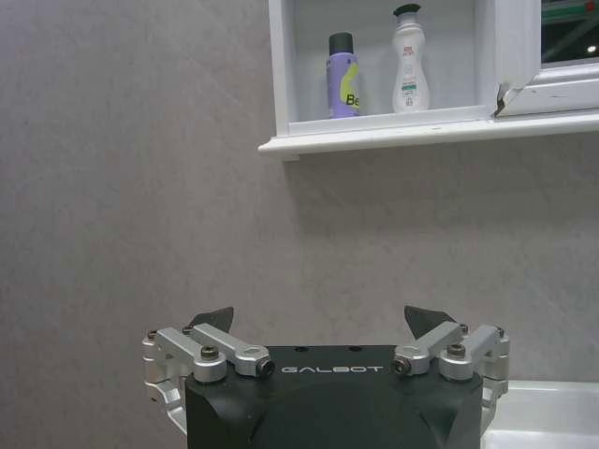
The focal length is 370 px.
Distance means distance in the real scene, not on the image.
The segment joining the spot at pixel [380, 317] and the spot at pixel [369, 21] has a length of 45 cm.
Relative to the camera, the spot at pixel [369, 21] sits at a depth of 53 cm.
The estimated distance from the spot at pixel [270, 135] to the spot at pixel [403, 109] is 21 cm.
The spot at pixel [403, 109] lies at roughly 49 cm from the camera.
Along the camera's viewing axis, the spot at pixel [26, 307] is 69 cm out.
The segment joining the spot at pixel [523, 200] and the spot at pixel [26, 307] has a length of 90 cm.
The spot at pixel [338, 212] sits 58 cm from the camera.
